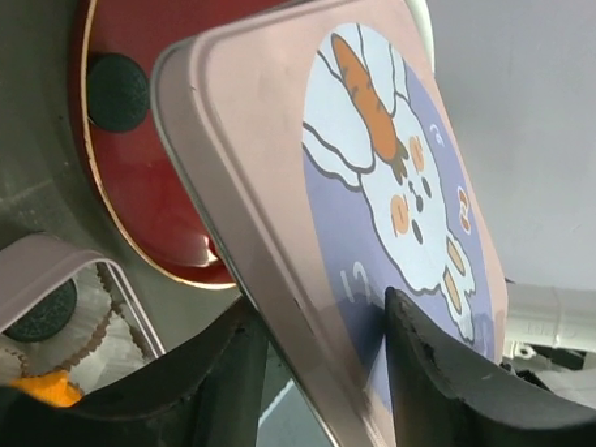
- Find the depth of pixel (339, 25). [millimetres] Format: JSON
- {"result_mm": 167}
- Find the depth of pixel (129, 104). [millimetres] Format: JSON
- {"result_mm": 312}
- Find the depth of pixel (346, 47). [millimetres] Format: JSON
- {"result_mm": 168}
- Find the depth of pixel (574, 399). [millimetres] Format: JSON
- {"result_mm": 367}
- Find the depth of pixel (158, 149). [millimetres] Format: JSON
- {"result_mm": 354}
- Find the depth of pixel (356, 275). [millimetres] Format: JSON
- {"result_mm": 135}
